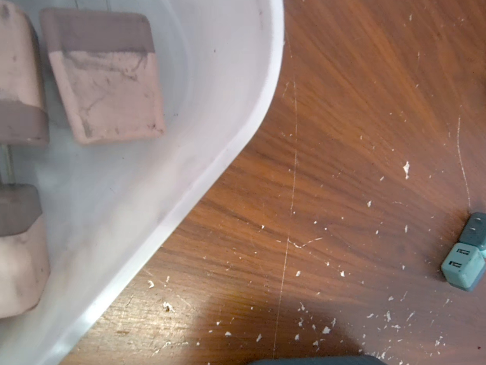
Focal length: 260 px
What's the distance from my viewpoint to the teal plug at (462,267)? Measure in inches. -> I'd say 12.3 in.
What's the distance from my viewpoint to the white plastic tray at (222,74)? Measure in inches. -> I'd say 5.0 in.
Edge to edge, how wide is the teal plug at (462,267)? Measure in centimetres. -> Probably around 5.0 cm.
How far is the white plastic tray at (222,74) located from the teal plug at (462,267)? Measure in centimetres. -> approx 35.8 cm
